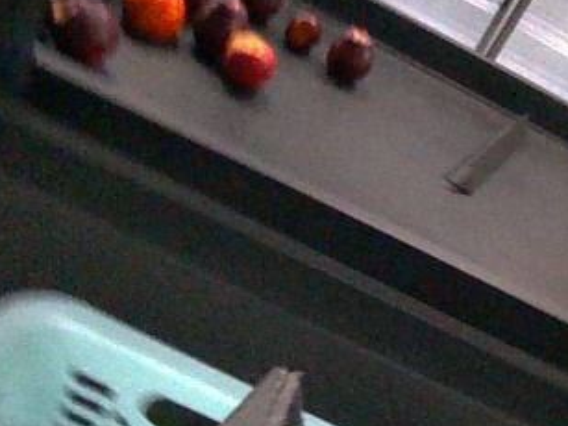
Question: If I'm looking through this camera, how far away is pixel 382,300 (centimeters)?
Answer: 74.8

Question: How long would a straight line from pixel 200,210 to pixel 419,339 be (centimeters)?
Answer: 25.7

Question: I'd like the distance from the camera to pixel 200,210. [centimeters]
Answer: 75.1

